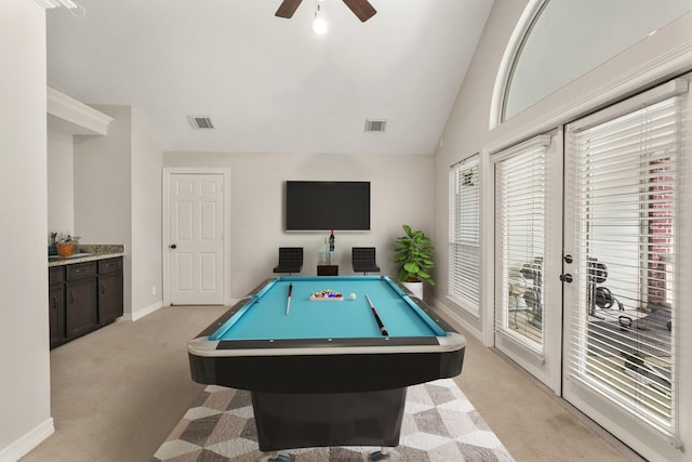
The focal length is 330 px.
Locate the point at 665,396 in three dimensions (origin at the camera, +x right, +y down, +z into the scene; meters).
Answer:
(1.63, 0.85, 1.69)

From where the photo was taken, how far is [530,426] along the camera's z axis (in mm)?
2104

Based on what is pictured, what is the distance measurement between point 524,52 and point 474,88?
31.1 inches

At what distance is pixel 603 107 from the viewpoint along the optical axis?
6.84 feet

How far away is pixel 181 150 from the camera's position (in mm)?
5199

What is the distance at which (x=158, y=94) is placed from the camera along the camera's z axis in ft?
14.1

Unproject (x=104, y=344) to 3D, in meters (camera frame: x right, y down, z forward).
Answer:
(-2.60, 1.22, 3.55)

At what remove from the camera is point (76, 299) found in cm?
368

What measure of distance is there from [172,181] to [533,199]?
16.3 feet

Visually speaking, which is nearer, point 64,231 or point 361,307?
point 361,307

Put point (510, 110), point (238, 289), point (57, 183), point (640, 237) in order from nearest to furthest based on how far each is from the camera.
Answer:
point (640, 237) < point (510, 110) < point (57, 183) < point (238, 289)

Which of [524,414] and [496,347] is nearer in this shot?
[524,414]

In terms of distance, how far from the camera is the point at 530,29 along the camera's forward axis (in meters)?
3.00

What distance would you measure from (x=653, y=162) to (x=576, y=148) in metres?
0.57

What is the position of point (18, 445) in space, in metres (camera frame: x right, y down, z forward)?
(-1.81, 1.19, 1.83)

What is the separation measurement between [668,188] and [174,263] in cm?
564

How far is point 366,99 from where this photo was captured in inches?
176

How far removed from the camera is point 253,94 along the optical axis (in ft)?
14.4

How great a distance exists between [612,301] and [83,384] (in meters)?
3.93

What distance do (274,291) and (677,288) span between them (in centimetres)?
243

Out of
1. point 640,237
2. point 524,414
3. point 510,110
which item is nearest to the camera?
point 640,237

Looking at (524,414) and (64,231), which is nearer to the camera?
(524,414)

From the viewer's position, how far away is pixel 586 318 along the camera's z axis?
7.34 ft
